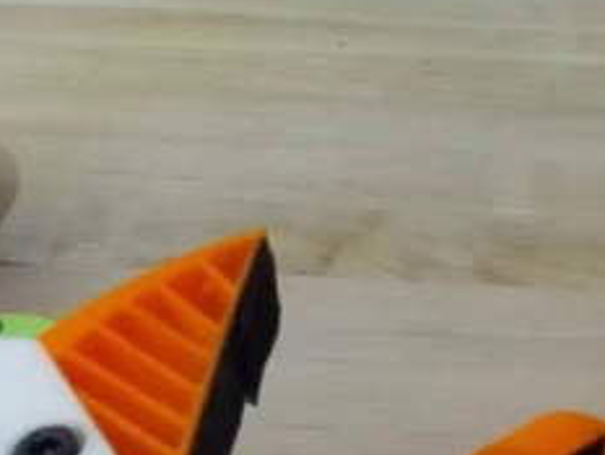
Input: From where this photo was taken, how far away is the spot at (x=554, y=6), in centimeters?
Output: Approximately 57 centimeters.
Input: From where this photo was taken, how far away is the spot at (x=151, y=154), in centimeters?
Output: Approximately 49 centimeters.
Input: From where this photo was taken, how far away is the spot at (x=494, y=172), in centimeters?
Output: Approximately 46 centimeters.
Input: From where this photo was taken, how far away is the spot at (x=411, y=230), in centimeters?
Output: Approximately 43 centimeters.
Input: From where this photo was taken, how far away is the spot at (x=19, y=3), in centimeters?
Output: Approximately 63 centimeters.
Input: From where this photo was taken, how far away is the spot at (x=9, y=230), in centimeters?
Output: Approximately 46 centimeters.
